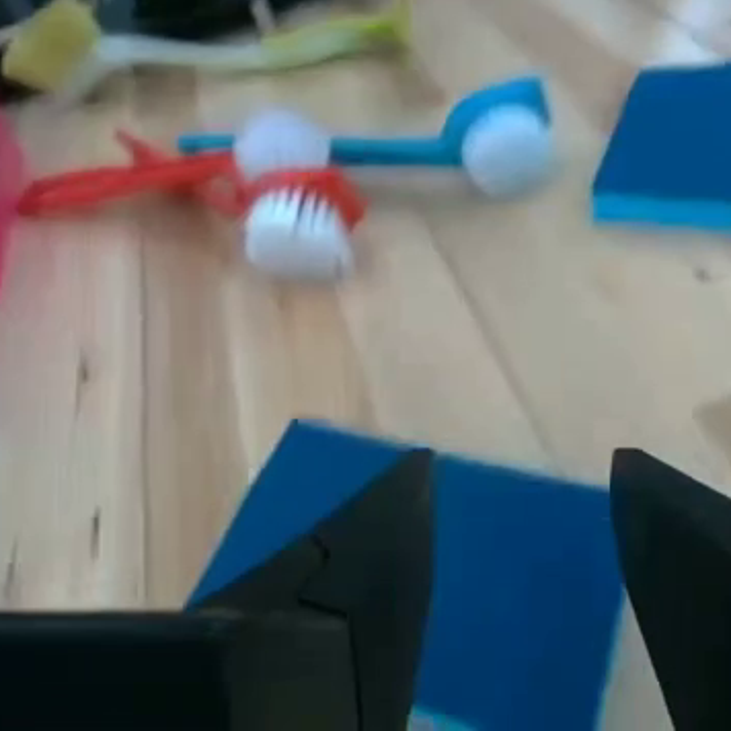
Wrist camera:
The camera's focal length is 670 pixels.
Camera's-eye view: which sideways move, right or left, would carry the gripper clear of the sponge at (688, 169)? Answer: left
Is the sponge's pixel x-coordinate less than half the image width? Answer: no
